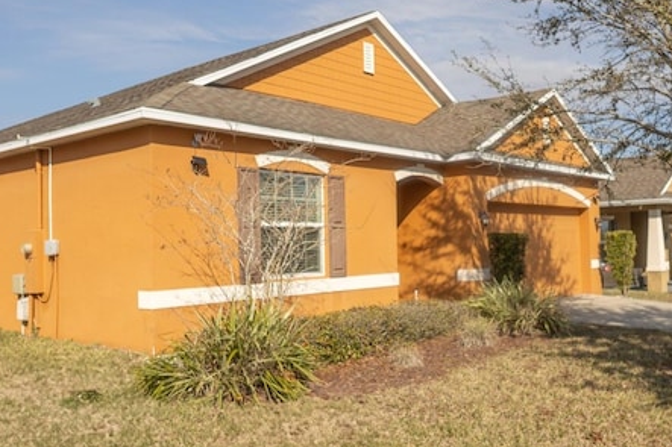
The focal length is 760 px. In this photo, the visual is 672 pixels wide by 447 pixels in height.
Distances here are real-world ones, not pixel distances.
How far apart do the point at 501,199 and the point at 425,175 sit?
2.43m

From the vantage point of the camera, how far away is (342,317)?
35.3 feet

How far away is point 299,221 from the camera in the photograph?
11504 mm

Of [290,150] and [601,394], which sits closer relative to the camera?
[601,394]

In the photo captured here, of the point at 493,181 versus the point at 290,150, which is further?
the point at 493,181

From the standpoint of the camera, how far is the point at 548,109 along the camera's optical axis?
1024cm

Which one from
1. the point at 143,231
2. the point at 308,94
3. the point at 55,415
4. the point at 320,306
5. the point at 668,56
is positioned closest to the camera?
the point at 55,415

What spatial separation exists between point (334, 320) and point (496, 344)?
2.76 m

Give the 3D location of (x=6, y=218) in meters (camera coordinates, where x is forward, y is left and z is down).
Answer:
(13.22, 5.82, -0.08)

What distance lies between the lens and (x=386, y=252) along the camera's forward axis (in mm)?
14409

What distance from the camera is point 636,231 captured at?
87.7ft

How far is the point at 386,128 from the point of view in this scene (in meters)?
15.5

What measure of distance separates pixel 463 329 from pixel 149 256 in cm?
493

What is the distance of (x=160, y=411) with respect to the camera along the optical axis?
7558mm

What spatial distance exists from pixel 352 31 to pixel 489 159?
13.4 feet

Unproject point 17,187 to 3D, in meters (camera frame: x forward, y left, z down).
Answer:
(12.97, 5.53, -0.63)

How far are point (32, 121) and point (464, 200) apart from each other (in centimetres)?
1043

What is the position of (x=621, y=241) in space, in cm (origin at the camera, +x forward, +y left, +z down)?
(2024, -753, 47)

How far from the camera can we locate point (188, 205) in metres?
10.7

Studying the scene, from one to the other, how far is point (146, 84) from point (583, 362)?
11.0m

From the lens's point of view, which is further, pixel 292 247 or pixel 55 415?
pixel 292 247

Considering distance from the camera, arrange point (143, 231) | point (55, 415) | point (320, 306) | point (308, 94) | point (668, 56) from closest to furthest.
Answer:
point (55, 415) < point (668, 56) < point (143, 231) < point (320, 306) < point (308, 94)

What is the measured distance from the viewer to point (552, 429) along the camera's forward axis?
7.00 m
